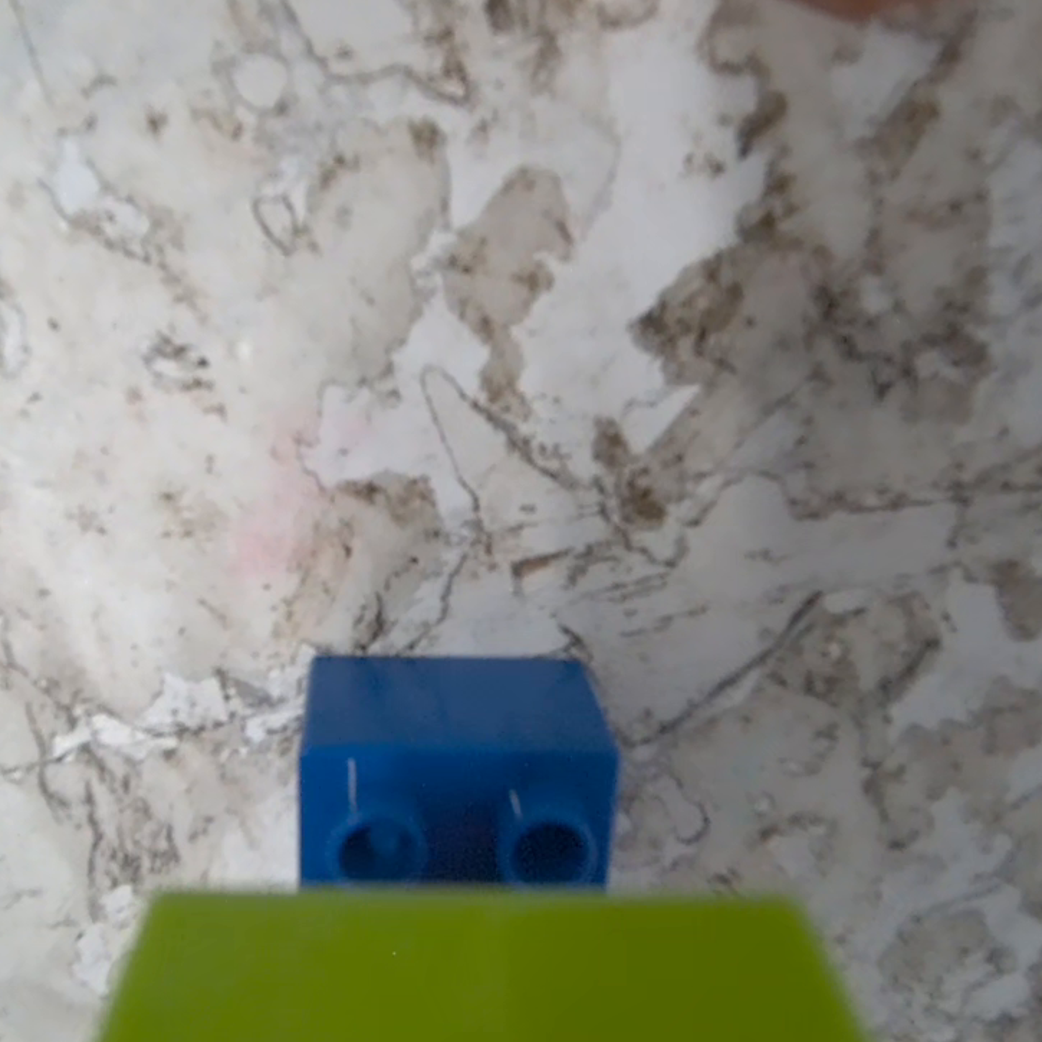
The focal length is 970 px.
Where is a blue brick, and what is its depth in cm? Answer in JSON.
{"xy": [460, 755], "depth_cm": 9.4}
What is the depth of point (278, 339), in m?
0.099
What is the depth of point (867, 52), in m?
0.093
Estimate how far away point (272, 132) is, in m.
0.092
